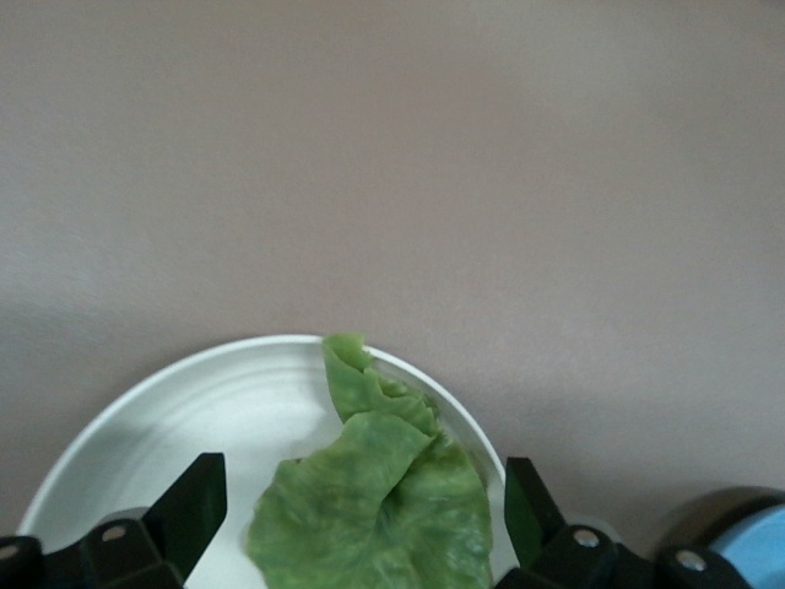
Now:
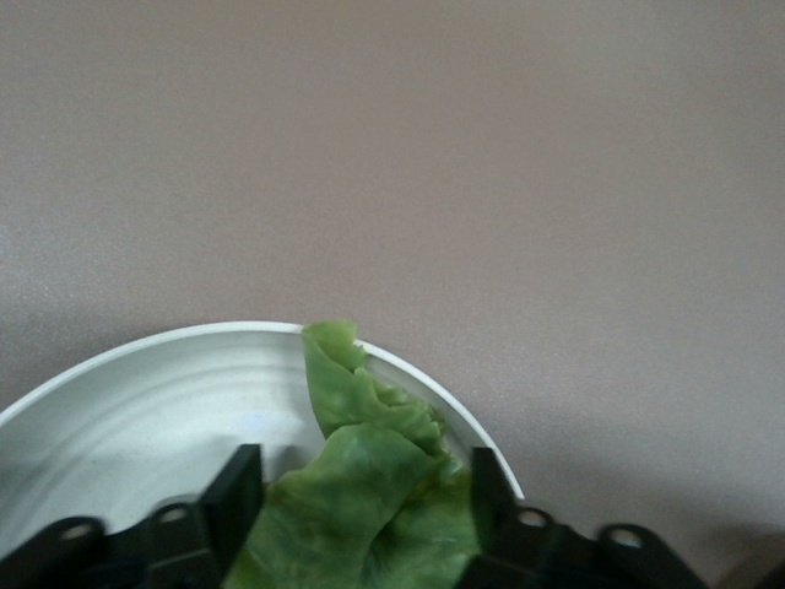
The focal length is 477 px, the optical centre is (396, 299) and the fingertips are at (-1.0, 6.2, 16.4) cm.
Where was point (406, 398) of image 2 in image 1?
[406, 389]
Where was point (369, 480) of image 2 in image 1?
[378, 454]
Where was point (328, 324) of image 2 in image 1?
[341, 335]
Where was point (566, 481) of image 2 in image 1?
[541, 450]
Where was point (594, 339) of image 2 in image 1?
[563, 332]
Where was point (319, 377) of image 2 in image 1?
[336, 376]
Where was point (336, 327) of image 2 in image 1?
[348, 337]
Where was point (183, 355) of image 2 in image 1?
[228, 363]
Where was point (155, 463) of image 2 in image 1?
[211, 446]
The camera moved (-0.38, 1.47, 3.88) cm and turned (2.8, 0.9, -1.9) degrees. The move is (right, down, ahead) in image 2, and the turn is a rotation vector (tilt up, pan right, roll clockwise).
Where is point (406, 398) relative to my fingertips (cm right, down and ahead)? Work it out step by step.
Match in image 1: (406, 389)
Lens distortion: small, but the point shifts too little to triangulate reliably
Depth: about 15.6 cm
Right of the camera = (x - centre x) * depth / focal length = (406 - 396) * 15.6 / 477 = 0.3 cm
Down from the camera = (y - centre y) * depth / focal length = (398 - 299) * 15.6 / 477 = 3.2 cm
From the fingertips = (right, down, depth) - fingertips = (0.3, 3.2, 15.6) - (-1.0, 6.2, 16.4) = (1.3, -3.0, -0.8) cm
Between the fingers? no
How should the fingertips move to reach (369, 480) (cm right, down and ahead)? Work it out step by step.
Match in image 1: (378, 454)
Lens distortion: small
Corrected for the turn = (378, 454) rotated by (-2.8, -0.9, 1.9) degrees = (364, 480)
Disparity in x = 364 - 369 = -5 px, too small to triangulate
Depth: about 14.8 cm
Right of the camera = (x - centre x) * depth / focal length = (369 - 396) * 14.8 / 477 = -0.8 cm
Down from the camera = (y - centre y) * depth / focal length = (480 - 299) * 14.8 / 477 = 5.6 cm
From the fingertips = (right, down, depth) - fingertips = (-0.8, 5.6, 14.8) - (-1.0, 6.2, 16.4) = (0.2, -0.6, -1.6) cm
Between the fingers? yes
